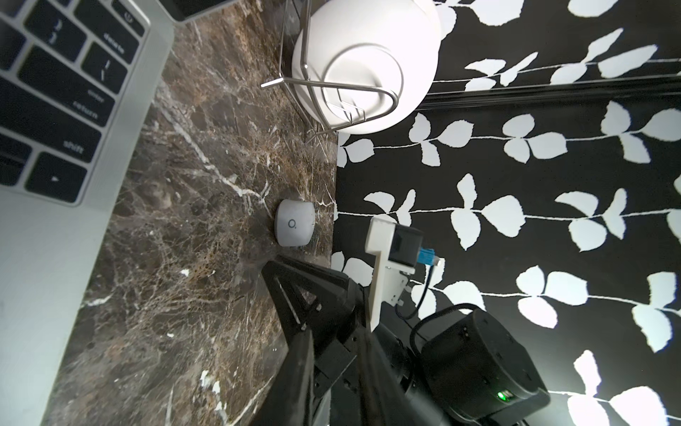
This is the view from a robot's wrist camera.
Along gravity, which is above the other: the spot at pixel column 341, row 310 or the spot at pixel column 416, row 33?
spot at pixel column 416, row 33

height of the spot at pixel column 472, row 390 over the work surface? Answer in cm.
20

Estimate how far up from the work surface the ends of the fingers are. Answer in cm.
13

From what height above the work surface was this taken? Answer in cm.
15

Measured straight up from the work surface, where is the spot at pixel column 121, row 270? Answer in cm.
0

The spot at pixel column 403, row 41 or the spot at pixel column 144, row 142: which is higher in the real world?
spot at pixel column 403, row 41

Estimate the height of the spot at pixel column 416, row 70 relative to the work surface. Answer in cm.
18

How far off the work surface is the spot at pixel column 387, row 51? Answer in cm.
14

